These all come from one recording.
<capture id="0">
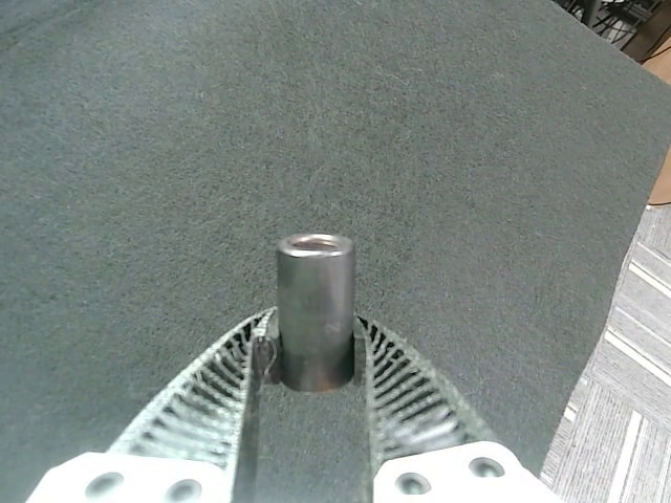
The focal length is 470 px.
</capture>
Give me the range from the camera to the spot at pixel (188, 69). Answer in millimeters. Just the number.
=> 229
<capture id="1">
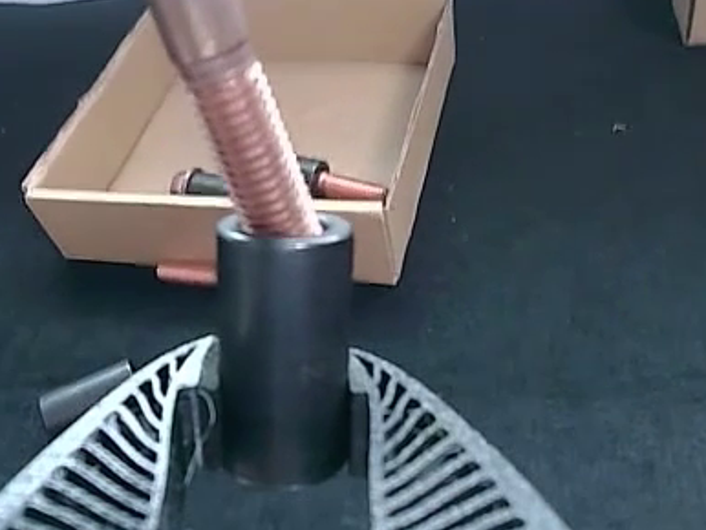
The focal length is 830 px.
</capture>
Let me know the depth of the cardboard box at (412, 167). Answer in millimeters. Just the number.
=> 336
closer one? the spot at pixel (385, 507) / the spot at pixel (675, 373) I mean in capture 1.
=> spot at pixel (385, 507)
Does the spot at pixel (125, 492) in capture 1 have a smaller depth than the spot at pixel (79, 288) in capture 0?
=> Yes.
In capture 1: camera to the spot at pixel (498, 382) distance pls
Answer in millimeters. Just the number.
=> 285
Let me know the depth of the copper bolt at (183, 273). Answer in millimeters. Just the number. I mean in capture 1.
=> 346
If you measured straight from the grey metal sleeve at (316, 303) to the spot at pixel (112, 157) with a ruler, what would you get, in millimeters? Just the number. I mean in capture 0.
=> 131
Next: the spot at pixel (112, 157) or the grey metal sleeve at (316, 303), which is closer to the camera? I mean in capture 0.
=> grey metal sleeve at (316, 303)
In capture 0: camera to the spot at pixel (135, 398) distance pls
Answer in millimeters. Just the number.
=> 164
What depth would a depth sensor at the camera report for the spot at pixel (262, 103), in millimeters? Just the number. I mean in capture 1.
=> 105
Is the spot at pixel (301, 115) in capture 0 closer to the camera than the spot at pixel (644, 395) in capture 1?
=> Yes.
